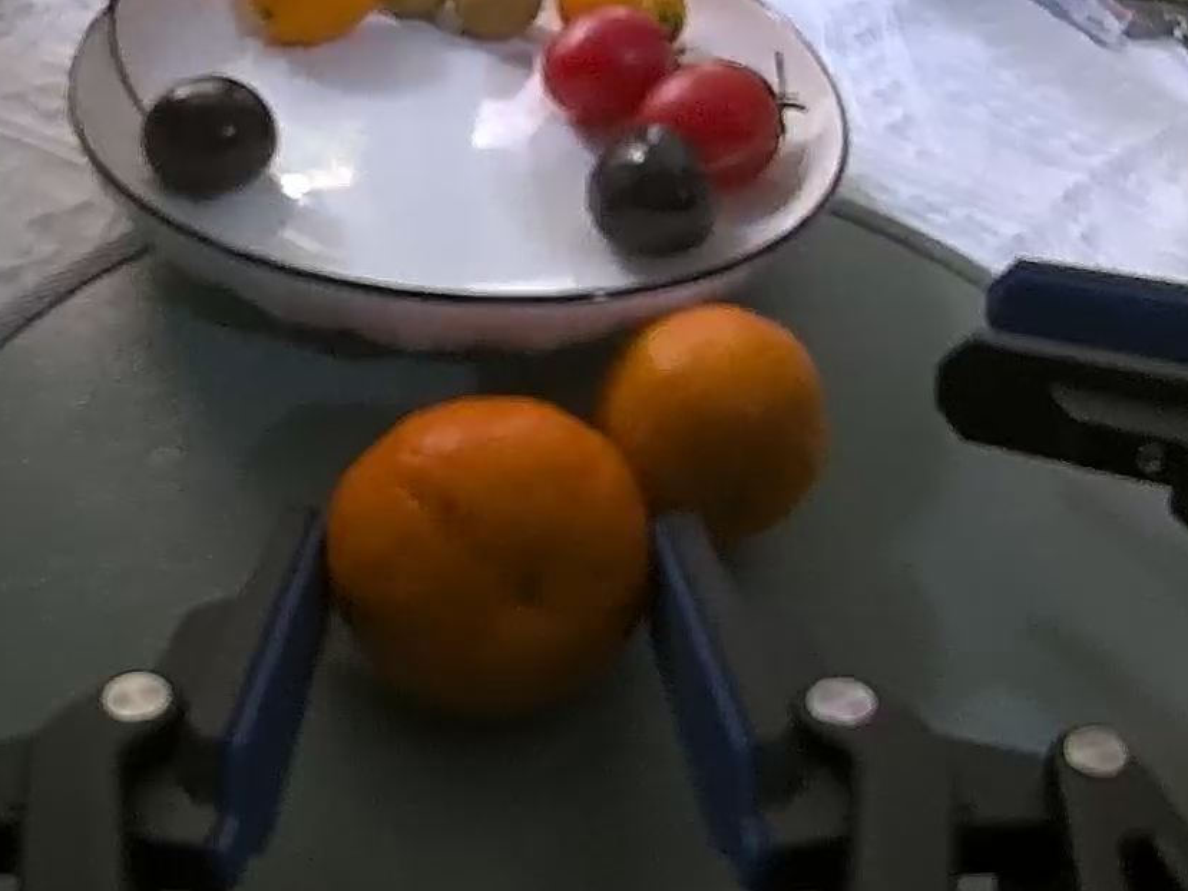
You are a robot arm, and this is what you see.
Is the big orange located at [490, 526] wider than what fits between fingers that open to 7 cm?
Nope
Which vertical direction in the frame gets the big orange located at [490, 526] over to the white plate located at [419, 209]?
Up
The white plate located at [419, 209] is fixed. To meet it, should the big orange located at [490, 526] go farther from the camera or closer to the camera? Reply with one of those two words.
Farther
